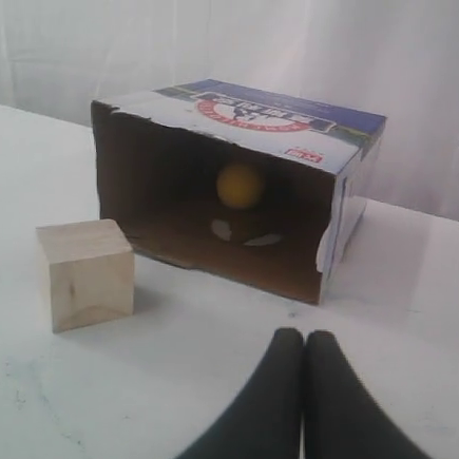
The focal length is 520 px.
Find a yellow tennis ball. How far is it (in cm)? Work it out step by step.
Position in the image: (241, 184)
Edges: (216, 186), (264, 186)
Apparent size = 264 − 216 = 48 px
Physical size ≈ 5.7 cm
Depth = focal length × physical size / apparent size = 520 × 5.7 / 48 = 61.8 cm
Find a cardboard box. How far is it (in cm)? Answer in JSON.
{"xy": [164, 141], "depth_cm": 56.6}
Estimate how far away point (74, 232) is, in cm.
41.3
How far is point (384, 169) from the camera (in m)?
0.783
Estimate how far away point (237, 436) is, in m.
0.074
